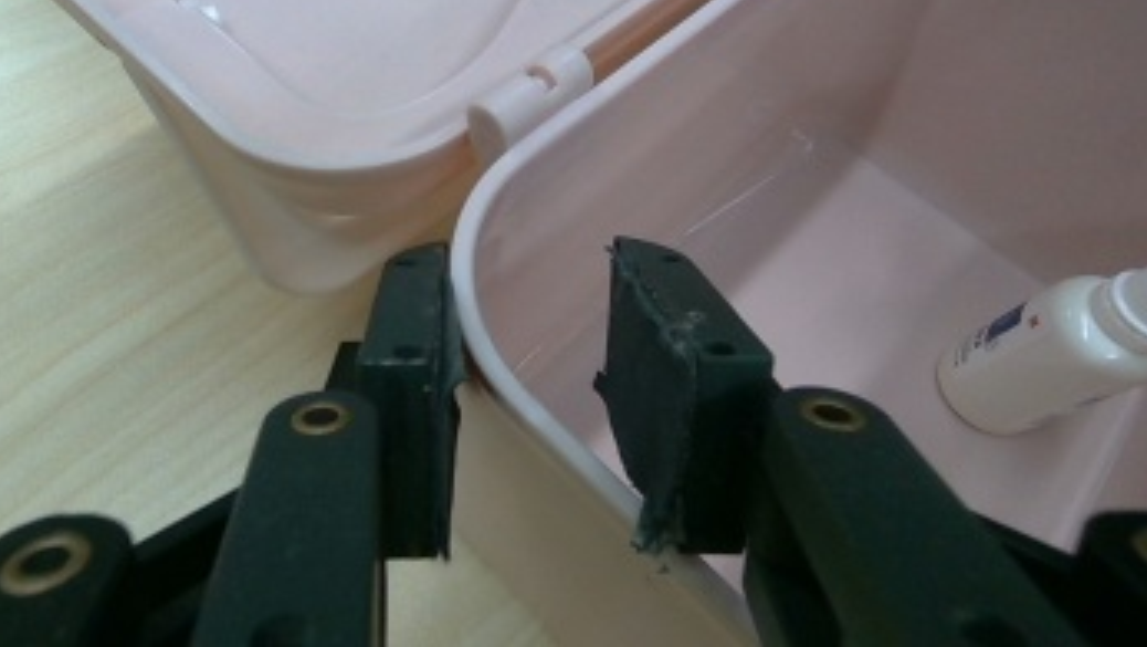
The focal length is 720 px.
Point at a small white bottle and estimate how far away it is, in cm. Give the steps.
Location: (1049, 350)
Opposite edges: (1044, 291), (1089, 402)
Span in pixels = sqrt((1089 - 1044)^2 + (402 - 291)^2) = 120 px
True span ≈ 3.1 cm
Depth = focal length * true span / span in pixels = 720 * 3.1 / 120 = 18.6 cm
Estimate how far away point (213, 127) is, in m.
0.11
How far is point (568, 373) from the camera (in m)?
0.22
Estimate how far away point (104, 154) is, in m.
0.25
